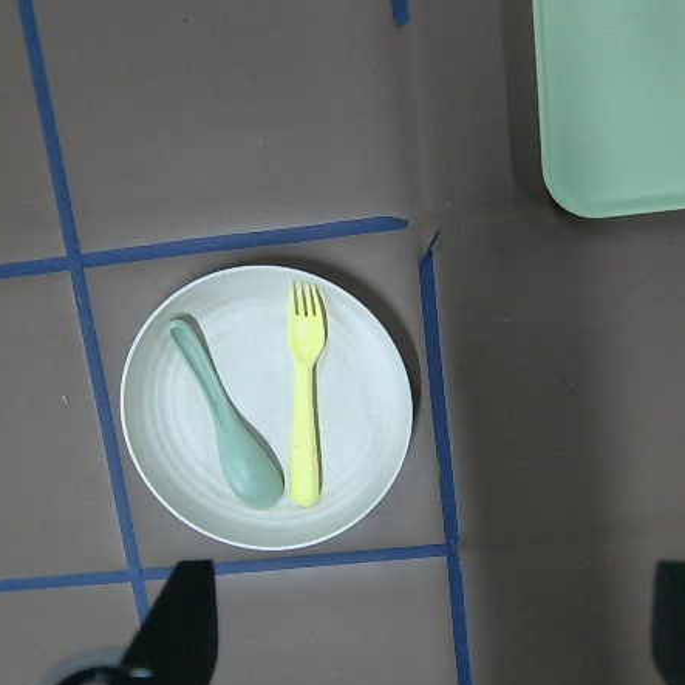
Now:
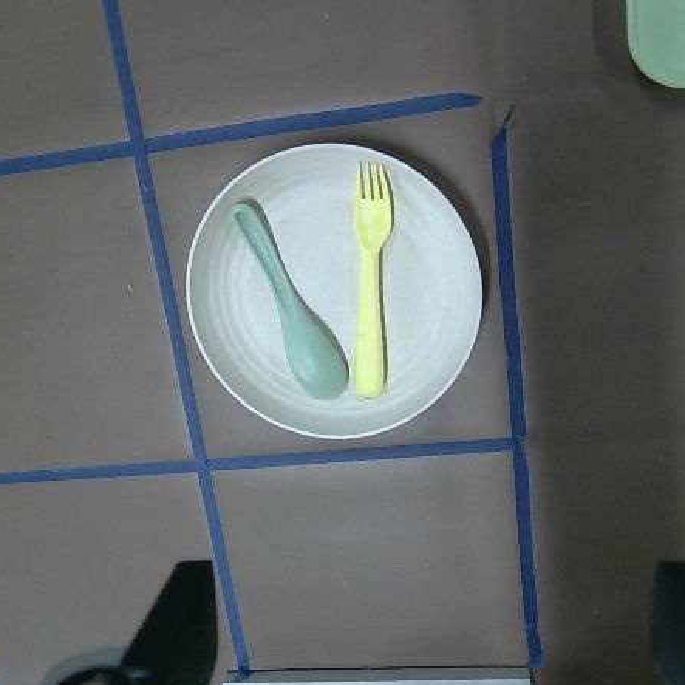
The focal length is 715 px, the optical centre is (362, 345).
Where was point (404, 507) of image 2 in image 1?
[340, 614]
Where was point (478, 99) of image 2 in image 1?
[405, 223]
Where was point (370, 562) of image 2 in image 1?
[307, 670]
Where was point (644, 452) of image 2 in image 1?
[572, 556]
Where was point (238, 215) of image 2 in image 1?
[174, 331]
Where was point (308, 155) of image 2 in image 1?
[243, 274]
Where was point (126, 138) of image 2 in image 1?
[62, 253]
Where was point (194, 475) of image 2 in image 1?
[127, 585]
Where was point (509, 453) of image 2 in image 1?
[443, 559]
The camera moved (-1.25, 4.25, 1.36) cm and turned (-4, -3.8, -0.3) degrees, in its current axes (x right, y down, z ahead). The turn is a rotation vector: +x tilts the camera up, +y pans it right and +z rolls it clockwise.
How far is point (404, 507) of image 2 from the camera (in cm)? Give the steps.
Same point in image 1: (340, 614)
Lens distortion: small
Without the rotation = (340, 614) rotated by (4, 3.8, 0.3) degrees = (386, 558)
Parallax in y = 558 − 507 = 51 px
Pixels from centre = 558 − 345 = 213 px
Depth = (focal length × move down − pixels from centre × move ahead) / parallax = (715 × 4.25 − 213 × 1.36) / 51 = (3038.75 − 289.68) / 51 = 2749.07 / 51 = 53.9 cm
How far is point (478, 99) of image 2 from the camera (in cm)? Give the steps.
Same point in image 1: (405, 223)
Lens distortion: small
Without the rotation = (405, 223) rotated by (4, 3.8, 0.3) degrees = (455, 170)
Parallax in y = 170 − 99 = 71 px
Pixels from centre = 170 − 345 = -175 px
Depth = (focal length × move down − pixels from centre × move ahead) / parallax = (715 × 4.25 − (-175) × 1.36) / 71 = (3038.75 − (-238)) / 71 = 3276.75 / 71 = 46.2 cm
